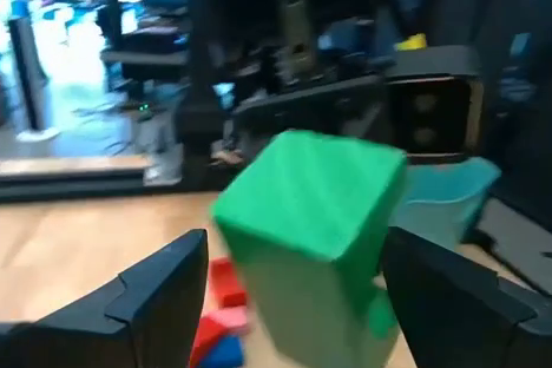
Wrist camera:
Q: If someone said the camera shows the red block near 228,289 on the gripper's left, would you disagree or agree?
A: agree
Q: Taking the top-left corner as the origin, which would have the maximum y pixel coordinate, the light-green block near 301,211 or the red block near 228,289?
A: the red block
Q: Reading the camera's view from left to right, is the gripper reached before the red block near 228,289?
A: no
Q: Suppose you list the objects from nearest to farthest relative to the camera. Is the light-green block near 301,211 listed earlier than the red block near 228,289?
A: yes
